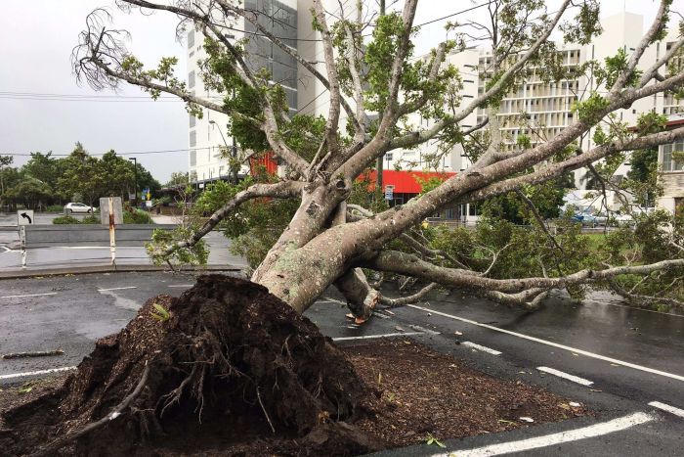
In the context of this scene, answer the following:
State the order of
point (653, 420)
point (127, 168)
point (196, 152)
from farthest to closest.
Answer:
point (196, 152) > point (127, 168) > point (653, 420)

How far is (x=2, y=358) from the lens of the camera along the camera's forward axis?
558cm

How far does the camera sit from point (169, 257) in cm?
610

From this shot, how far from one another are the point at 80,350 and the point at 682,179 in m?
26.3

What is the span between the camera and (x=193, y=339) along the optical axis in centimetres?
311

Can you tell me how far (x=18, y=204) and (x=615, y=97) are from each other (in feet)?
243

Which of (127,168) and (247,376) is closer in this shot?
(247,376)

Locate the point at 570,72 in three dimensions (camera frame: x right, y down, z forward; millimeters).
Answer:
(4400, -2996, 9492)

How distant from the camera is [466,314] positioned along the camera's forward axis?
9078 mm

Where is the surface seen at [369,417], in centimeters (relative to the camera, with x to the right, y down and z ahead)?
(20, 134, 348)

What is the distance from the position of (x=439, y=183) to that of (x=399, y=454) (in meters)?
4.99

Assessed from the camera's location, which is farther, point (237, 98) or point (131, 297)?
point (131, 297)

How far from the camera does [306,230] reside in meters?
5.12

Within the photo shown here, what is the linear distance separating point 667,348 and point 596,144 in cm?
307

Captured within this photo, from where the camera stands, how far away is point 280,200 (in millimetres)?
9188

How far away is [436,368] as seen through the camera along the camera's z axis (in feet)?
17.0

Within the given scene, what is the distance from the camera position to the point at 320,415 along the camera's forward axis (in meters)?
3.13

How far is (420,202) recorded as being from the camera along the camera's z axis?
5.77m

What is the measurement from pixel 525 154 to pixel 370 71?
7.19 feet

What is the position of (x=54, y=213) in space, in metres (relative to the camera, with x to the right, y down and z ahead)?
(-32.19, -1.64, 55.06)

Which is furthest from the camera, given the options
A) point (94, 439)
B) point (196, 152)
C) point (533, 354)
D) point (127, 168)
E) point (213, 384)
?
point (196, 152)

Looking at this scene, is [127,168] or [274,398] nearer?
[274,398]

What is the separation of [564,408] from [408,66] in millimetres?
4131
